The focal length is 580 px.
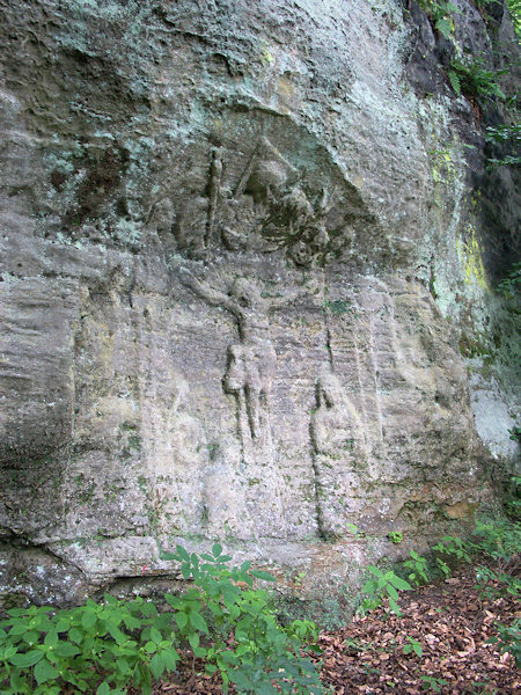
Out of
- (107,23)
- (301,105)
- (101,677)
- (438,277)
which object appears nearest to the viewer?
(101,677)

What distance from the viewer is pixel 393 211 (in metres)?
5.33

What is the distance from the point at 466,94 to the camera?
6.54 m

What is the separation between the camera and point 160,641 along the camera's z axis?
9.36 feet

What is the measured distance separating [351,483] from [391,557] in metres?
0.67

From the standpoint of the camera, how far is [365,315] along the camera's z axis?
17.5 feet

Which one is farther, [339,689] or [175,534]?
[175,534]

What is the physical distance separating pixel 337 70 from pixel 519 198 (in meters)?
3.90

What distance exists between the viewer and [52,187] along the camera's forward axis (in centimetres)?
402

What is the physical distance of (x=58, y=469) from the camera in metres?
3.68

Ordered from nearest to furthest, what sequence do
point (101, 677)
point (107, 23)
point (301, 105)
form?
point (101, 677)
point (107, 23)
point (301, 105)

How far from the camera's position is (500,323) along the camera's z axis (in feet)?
22.6

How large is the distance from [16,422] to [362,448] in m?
2.81

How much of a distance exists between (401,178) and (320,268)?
1107 millimetres

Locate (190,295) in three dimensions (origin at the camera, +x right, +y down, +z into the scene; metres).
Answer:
(-0.57, -0.42, 4.69)

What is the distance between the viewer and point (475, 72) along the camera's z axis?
6.50 metres

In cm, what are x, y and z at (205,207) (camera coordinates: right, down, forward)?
(-44, -111, 461)

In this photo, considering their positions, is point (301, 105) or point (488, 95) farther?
point (488, 95)

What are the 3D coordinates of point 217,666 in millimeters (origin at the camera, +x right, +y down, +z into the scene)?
(-254, 1868, 3383)

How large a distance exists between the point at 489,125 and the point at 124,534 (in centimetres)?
608

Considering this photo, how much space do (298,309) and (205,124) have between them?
5.71 feet

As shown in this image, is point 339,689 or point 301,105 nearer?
point 339,689

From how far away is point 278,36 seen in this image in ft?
14.5
